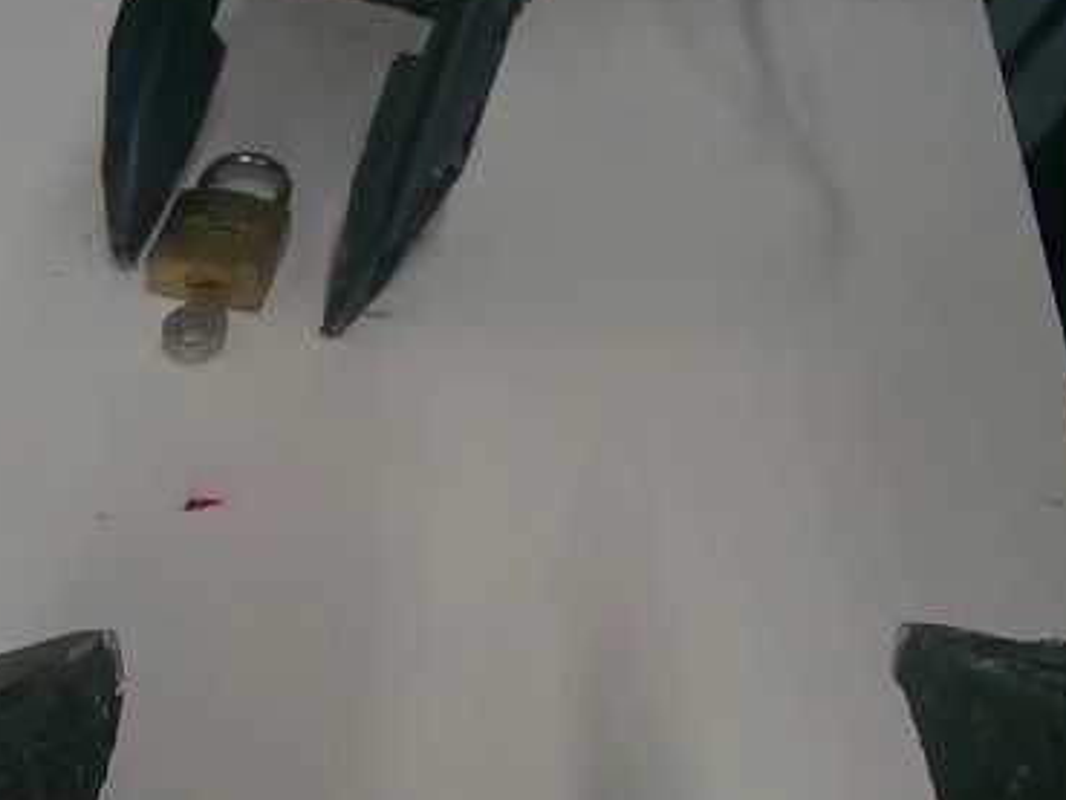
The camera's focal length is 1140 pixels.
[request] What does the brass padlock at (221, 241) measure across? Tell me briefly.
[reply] Close to 0.024 m.
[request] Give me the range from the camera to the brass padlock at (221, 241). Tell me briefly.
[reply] 0.219 m from the camera.
